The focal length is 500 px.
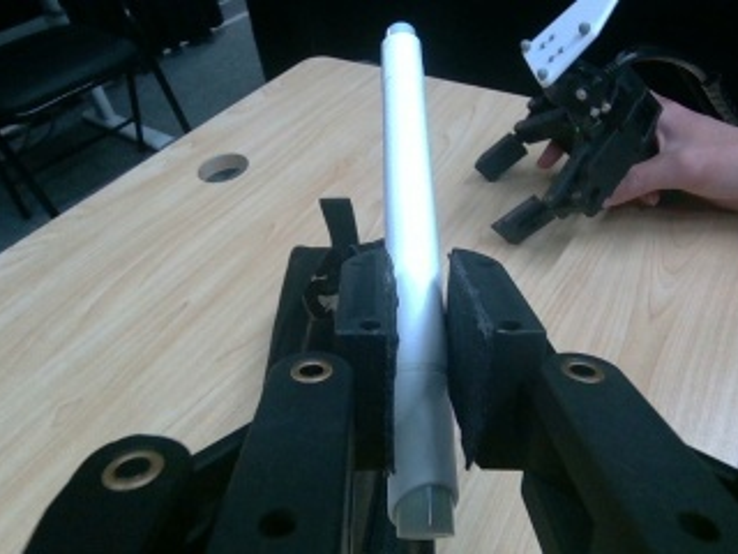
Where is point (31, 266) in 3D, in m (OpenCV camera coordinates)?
(-0.278, -0.008, 0.410)

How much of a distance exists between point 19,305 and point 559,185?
0.405 metres

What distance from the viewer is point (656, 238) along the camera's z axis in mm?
369

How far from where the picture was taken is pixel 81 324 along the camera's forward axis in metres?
0.360

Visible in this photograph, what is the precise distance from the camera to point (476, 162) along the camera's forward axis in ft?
1.402

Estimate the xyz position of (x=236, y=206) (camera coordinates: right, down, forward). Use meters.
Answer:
(-0.117, -0.062, 0.441)

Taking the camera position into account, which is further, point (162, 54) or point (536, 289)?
point (162, 54)

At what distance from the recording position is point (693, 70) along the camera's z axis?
335mm

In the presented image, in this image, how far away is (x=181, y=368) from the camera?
32.5 cm

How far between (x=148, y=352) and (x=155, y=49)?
2276 mm

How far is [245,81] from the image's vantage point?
2.015 metres

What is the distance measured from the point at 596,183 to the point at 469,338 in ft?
0.915

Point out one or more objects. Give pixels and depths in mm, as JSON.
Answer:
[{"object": "silver pen", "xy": [411, 208], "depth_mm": 132}]

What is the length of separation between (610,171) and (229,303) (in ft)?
0.902

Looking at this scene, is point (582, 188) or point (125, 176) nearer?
point (582, 188)

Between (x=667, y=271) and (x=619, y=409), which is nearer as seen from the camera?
(x=619, y=409)

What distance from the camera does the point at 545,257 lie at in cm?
36.5

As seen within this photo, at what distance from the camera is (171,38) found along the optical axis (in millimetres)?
2217
